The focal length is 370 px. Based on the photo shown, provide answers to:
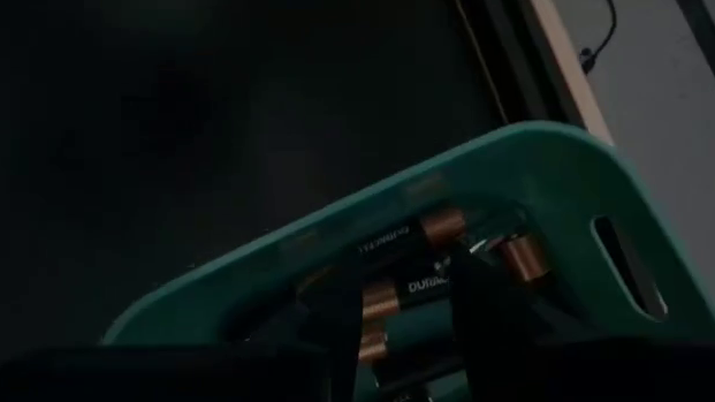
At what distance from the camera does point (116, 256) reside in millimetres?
156

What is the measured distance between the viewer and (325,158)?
0.158m

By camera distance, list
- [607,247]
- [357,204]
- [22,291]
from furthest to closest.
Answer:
1. [22,291]
2. [607,247]
3. [357,204]

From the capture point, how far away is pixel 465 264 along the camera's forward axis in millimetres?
91

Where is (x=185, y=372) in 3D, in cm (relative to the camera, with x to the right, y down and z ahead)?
(-1.6, 1.6, 3.5)

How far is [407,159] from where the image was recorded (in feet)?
0.513

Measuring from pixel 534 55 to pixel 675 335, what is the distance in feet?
0.349

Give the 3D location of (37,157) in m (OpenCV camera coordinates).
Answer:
(-0.139, -0.019, 0.163)

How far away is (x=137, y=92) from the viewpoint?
16.5cm

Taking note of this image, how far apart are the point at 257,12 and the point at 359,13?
46 millimetres

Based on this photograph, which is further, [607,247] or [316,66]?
[316,66]

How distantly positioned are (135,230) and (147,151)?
0.112ft

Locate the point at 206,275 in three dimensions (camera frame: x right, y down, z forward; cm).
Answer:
(-3.9, 1.9, 9.7)

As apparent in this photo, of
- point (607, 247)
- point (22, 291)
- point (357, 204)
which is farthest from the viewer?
point (22, 291)

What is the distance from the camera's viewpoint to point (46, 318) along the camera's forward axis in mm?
153

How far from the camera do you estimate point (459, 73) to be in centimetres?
16.1

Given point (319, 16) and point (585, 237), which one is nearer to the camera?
point (585, 237)

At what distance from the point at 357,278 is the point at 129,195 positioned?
12.3 cm

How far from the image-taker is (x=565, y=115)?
141mm

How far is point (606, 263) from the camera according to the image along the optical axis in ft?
0.409

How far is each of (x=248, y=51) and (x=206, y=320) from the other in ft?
0.373

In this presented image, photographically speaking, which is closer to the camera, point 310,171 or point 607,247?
point 607,247

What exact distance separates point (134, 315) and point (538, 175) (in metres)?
0.129
